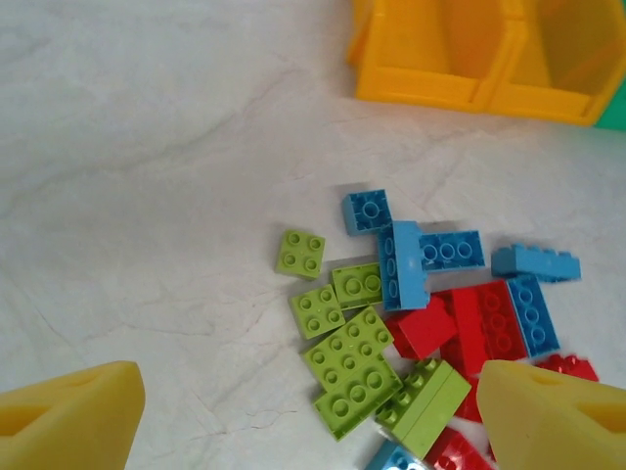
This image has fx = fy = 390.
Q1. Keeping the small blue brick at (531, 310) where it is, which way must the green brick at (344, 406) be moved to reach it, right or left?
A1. right

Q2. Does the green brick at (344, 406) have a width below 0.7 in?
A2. Nope

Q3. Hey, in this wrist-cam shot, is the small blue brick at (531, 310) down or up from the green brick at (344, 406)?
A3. up

